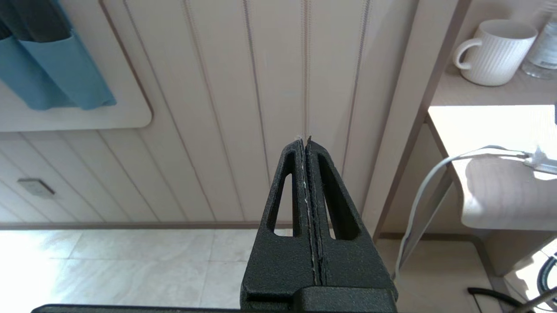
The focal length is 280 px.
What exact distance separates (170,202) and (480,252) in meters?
1.12

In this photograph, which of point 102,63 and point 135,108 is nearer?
point 102,63

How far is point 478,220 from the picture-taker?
390mm

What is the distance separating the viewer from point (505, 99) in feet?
1.66

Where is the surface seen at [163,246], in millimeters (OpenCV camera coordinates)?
(-451, 329, 1082)

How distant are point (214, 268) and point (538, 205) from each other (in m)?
0.93

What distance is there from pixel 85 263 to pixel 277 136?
35.95 inches

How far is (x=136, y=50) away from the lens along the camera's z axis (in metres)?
0.62

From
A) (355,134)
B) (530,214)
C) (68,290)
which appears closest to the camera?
(530,214)

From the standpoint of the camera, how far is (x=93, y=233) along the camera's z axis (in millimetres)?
1146

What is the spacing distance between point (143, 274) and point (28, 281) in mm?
457

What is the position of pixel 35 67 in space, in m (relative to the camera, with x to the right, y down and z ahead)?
(-0.532, -0.203, 0.606)

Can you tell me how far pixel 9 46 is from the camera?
1.844ft

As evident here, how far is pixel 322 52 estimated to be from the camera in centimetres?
61.5

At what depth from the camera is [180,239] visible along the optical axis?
3.599 feet

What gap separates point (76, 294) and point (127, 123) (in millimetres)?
712

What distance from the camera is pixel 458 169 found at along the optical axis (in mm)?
411

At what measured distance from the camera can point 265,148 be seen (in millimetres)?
827

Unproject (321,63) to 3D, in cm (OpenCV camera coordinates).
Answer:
(9.1, -21.9, 63.3)

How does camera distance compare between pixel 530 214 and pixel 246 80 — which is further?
pixel 246 80

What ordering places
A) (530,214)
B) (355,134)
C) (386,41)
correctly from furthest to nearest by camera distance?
(355,134)
(386,41)
(530,214)

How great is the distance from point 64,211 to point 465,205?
1301mm

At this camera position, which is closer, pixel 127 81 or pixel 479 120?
pixel 479 120
